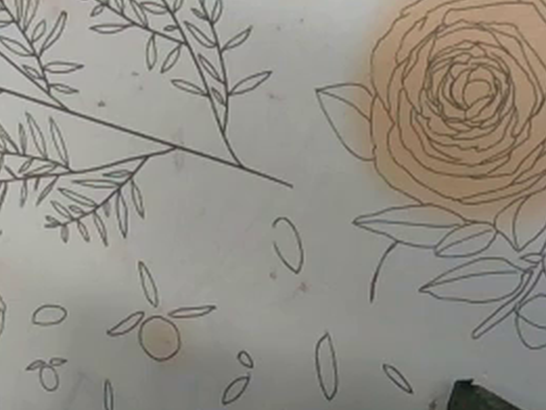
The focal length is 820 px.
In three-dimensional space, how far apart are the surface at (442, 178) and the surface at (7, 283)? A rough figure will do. Best guess: 4 inches.
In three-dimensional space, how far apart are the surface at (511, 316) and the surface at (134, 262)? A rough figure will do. Best guess: 3 inches.
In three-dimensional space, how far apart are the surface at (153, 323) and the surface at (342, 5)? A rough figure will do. Best guess: 3 inches.
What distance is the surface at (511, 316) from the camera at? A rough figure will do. It's 6 inches away.
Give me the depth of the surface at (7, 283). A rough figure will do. Around 7 inches.
